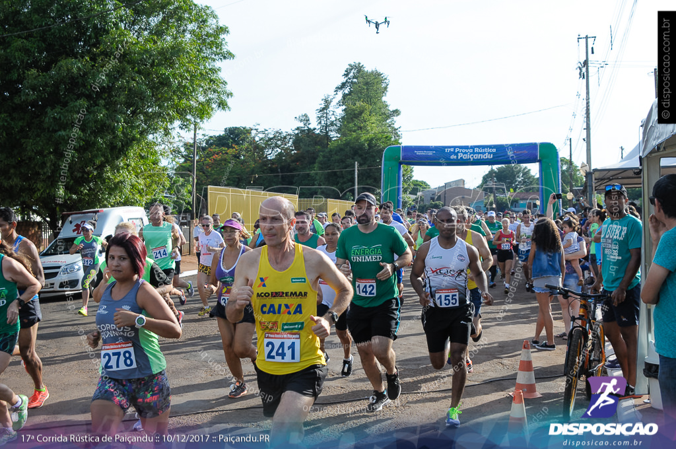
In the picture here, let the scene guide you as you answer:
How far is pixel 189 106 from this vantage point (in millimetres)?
17891

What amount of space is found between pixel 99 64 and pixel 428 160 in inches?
458

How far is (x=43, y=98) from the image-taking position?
1547cm

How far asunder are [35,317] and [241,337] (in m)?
2.02

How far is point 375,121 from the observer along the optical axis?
56.0 m

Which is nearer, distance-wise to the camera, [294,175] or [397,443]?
[397,443]

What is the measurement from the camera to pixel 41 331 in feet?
30.2

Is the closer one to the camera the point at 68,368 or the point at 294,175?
the point at 68,368

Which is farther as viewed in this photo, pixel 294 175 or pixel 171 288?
pixel 294 175

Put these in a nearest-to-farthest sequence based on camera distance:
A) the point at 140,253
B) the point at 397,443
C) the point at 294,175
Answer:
the point at 140,253 < the point at 397,443 < the point at 294,175

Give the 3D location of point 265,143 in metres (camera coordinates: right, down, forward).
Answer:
(-7.83, -8.76, 59.59)

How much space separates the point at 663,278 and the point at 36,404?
5509 millimetres

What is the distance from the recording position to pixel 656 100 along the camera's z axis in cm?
448

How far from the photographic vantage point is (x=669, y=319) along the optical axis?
10.4ft

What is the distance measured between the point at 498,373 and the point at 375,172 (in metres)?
44.7

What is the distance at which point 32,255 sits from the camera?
558cm

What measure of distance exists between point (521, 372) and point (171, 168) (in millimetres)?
18958

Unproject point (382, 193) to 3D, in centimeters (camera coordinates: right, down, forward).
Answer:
(169, -119, 2088)

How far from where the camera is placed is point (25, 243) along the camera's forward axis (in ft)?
18.5

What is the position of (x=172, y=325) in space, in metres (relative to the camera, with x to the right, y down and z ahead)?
(-1.09, 0.67, 3.63)

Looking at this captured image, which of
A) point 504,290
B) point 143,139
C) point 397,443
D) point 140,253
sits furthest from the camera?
point 143,139

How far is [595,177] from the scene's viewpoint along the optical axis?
1594 cm

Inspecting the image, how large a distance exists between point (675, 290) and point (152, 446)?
323 cm
